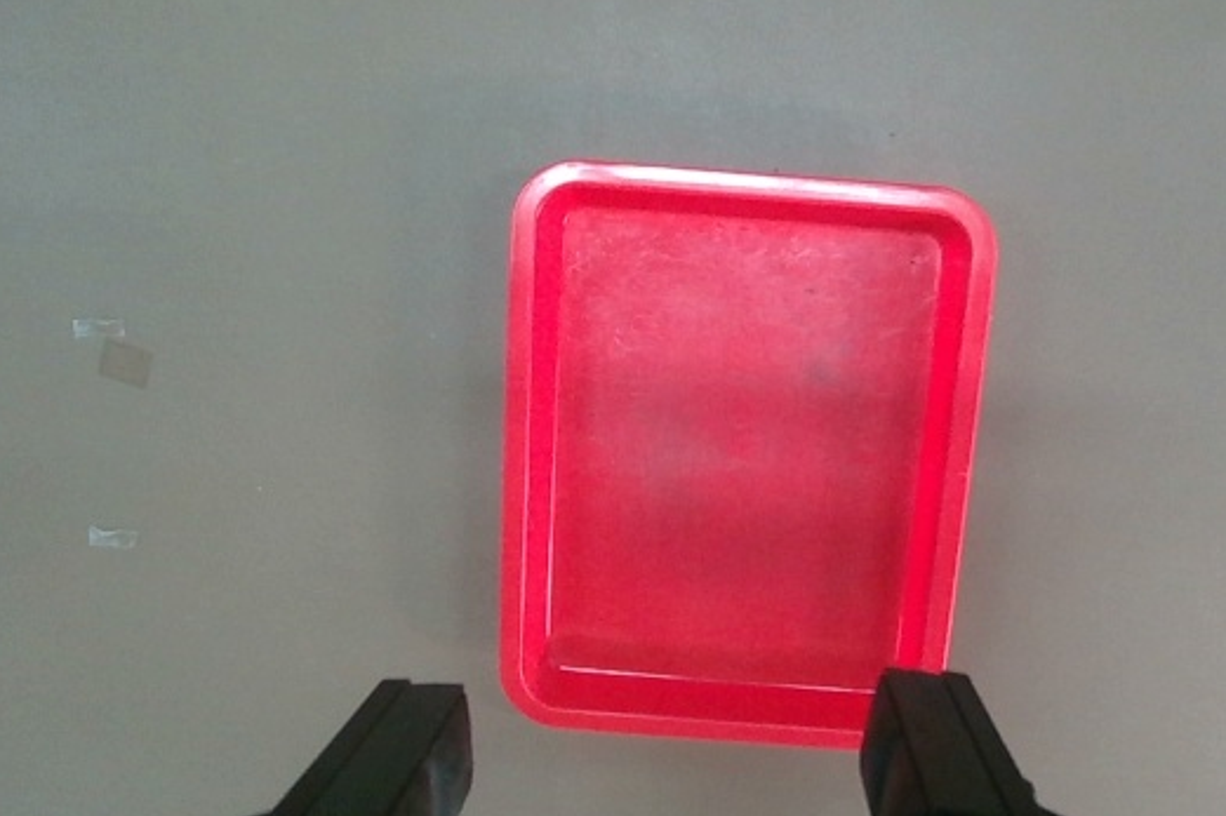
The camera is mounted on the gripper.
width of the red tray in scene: 0.261 metres
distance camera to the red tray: 0.532 metres
